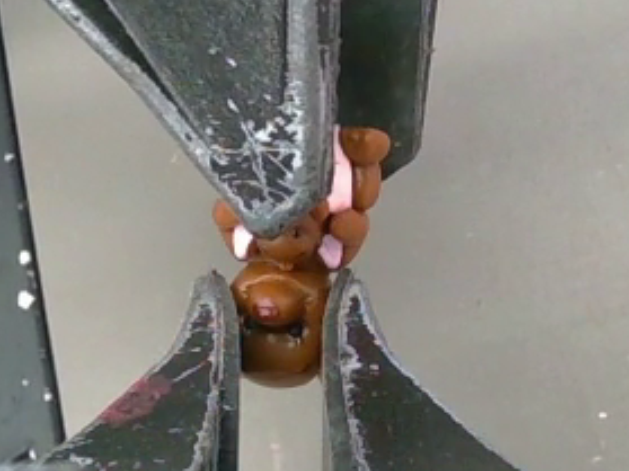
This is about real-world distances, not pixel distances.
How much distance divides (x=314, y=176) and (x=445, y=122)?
0.252m

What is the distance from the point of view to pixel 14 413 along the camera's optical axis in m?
0.328

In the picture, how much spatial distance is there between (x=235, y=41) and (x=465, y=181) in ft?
0.816

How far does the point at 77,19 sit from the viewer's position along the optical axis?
123mm

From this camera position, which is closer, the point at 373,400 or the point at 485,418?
the point at 373,400

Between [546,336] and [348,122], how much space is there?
20.5 cm

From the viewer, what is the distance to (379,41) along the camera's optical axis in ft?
0.504

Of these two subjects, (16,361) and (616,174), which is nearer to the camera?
(16,361)

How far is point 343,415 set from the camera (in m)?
0.092

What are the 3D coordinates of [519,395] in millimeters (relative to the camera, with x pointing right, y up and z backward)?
(76, -59, -330)

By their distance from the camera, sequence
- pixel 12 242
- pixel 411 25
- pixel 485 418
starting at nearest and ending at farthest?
pixel 411 25, pixel 485 418, pixel 12 242

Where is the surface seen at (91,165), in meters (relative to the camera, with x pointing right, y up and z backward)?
(-0.091, 0.029, -0.361)

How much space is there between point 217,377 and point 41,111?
0.294m

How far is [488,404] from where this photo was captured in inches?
12.96

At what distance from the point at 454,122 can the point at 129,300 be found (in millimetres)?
149

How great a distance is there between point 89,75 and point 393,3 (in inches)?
9.80

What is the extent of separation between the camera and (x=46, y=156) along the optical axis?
36.2 cm

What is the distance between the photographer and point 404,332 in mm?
338

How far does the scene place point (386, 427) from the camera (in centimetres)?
8.7

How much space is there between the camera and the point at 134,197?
0.356 metres

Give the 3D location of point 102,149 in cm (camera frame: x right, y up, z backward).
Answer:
(-8.7, 3.5, -36.3)

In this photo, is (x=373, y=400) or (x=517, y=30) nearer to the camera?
(x=373, y=400)

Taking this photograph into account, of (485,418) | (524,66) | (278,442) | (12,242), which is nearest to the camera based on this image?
(278,442)
